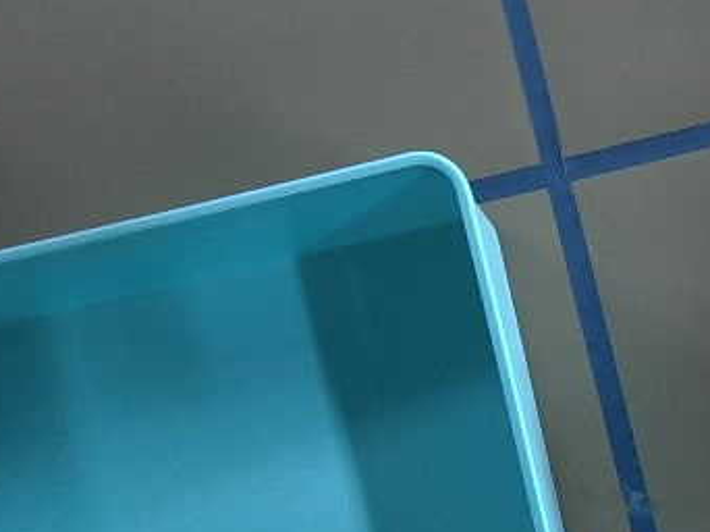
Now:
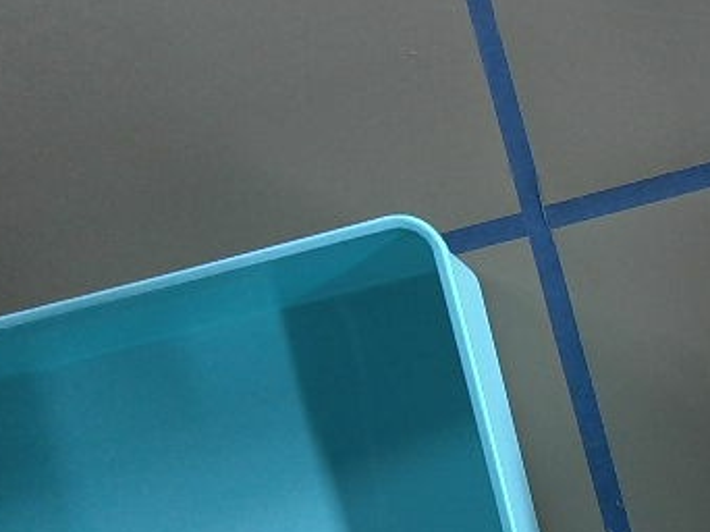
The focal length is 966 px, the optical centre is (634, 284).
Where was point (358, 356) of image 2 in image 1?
[373, 306]
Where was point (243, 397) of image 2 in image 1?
[256, 346]
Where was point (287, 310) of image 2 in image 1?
[302, 257]
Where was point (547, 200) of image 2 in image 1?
[567, 152]
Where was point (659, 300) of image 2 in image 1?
[679, 255]
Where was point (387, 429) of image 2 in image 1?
[401, 380]
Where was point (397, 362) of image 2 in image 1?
[413, 313]
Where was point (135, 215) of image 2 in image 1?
[149, 159]
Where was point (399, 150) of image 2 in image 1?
[418, 98]
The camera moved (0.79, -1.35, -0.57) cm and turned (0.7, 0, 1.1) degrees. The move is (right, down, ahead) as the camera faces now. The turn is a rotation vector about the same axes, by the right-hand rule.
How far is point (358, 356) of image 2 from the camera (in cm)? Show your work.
In image 1: (373, 306)
Lens distortion: small
Without the rotation = (373, 306) rotated by (-0.7, 0, -1.1) degrees = (373, 323)
Disparity in y = 323 - 356 = -33 px
Pixels from centre = 323 - 284 = 39 px
Depth = (focal length × move down - pixels from centre × move ahead) / disparity = (966 × (-1.35) - 39 × (-0.57)) / (-33) = (-1304.1 - (-22.23)) / (-33) = -1281.87 / (-33) = 38.8 cm
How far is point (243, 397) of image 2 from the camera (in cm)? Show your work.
In image 1: (256, 346)
Lens distortion: small
Without the rotation = (256, 346) rotated by (-0.7, 0, -1.1) degrees = (257, 365)
Disparity in y = 365 - 397 = -32 px
Pixels from centre = 365 - 284 = 81 px
Depth = (focal length × move down - pixels from centre × move ahead) / disparity = (966 × (-1.35) - 81 × (-0.57)) / (-32) = (-1304.1 - (-46.17)) / (-32) = -1257.93 / (-32) = 39.3 cm
